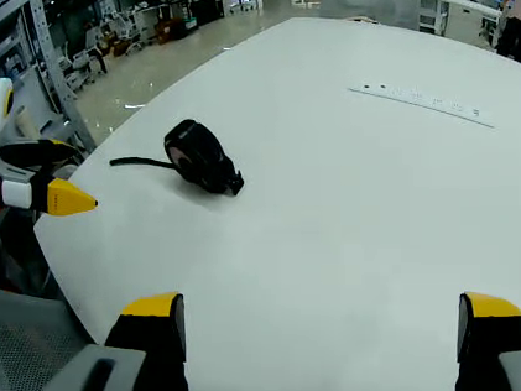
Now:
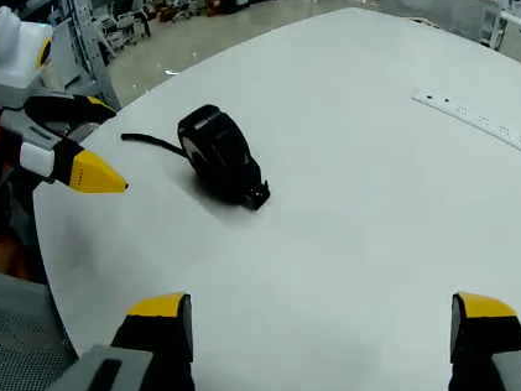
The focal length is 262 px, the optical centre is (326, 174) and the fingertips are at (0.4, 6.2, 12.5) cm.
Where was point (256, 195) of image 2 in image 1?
[232, 183]
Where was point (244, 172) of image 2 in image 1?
[221, 167]
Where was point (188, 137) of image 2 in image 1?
[175, 146]
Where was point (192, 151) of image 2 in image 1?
[179, 158]
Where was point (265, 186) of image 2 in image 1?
[239, 175]
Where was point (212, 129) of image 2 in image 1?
[192, 137]
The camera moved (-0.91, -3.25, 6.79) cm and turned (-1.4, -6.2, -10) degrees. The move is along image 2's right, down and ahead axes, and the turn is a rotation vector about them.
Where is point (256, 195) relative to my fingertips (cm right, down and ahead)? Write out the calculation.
In image 1: (232, 183)
Lens distortion: small
Without the rotation = (232, 183) rotated by (1.4, 6.2, 10) degrees = (263, 163)
Shift in y = 163 - 195 = -32 px
Pixels from centre = 163 - 174 = -11 px
Depth = (focal length × move down - pixels from centre × move ahead) / shift = (262 × (-3.25) - (-11) × 6.79) / (-32) = (-851.5 - (-74.69)) / (-32) = -776.81 / (-32) = 24.3 cm
Right of the camera ≈ -6.7 cm
Down from the camera ≈ 2.0 cm
From the fingertips = (right, down, depth) - fingertips = (-6.7, 2.0, 24.3) - (0.4, 6.2, 12.5) = (-7.1, -4.2, 11.8) cm
Would closing now pinch that exact spot? no
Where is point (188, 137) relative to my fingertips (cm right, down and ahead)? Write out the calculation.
In image 1: (175, 146)
Lens distortion: too large to triangulate
Depth by eye ≈ 21.9 cm
Right of the camera ≈ -12.8 cm
Down from the camera ≈ -3.4 cm
From the fingertips = (right, down, depth) - fingertips = (-12.8, -3.4, 21.9) - (0.4, 6.2, 12.5) = (-13.2, -9.6, 9.4) cm
Would closing now pinch that exact spot? no
